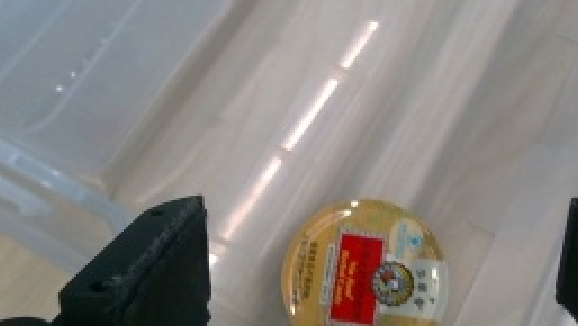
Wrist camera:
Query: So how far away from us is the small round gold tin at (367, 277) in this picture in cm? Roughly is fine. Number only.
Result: 20
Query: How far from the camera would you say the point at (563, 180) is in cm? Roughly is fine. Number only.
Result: 23
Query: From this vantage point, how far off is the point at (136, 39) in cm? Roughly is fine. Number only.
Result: 28
